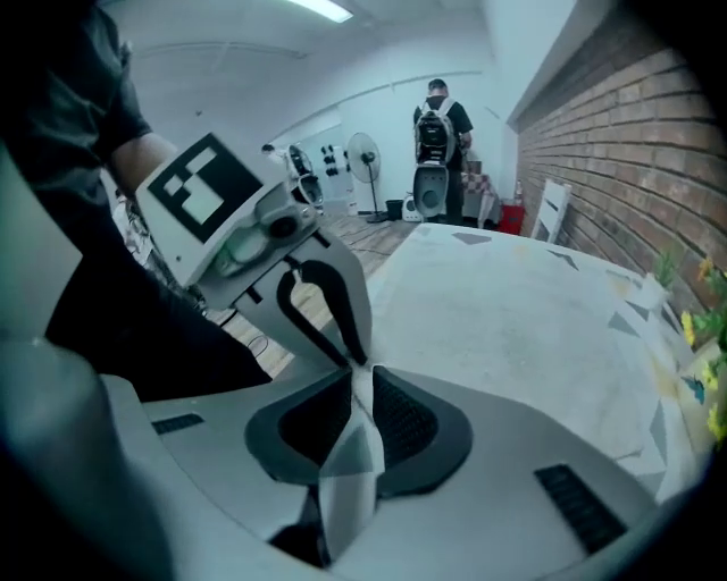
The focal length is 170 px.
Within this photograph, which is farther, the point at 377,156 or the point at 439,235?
the point at 377,156

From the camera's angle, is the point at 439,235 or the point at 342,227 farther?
the point at 342,227

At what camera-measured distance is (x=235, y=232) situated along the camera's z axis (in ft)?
0.303

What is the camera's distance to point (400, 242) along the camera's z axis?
2.058m

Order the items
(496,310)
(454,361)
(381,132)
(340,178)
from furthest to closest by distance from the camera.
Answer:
(340,178)
(381,132)
(496,310)
(454,361)

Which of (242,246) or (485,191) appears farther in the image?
(485,191)

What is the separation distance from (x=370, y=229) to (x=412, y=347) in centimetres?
254.5

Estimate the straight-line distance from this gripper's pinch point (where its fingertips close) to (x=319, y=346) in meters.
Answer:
0.030

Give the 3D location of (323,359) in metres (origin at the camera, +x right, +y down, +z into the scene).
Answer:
(-0.030, 0.054, 0.118)

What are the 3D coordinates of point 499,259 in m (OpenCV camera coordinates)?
(0.219, -0.043, 0.236)

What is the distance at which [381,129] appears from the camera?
2.115 meters

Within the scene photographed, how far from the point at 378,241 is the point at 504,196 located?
180.6 centimetres

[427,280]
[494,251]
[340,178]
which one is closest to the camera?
[427,280]

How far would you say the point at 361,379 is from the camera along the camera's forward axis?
135 millimetres

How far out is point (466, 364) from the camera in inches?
4.94

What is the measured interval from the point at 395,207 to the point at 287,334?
2.917m

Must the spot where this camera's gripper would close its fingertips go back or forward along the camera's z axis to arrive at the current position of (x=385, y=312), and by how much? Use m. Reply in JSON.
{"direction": "forward", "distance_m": 0.085}

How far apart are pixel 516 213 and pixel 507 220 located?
117 mm

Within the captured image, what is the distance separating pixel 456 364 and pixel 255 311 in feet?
0.531

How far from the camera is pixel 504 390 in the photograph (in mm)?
99

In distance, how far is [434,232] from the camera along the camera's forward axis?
350 millimetres

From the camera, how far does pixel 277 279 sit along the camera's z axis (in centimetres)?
11.4

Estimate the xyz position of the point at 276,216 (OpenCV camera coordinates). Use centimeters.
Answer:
(-5.2, -4.1, 9.1)

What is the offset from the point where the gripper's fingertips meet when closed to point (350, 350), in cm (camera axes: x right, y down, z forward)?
(-0.4, 0.0, 2.8)

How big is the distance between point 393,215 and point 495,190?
1.579 m

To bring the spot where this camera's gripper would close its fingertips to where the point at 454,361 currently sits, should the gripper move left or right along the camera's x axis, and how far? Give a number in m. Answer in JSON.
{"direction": "right", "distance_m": 0.085}

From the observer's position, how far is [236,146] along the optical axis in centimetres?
7.1
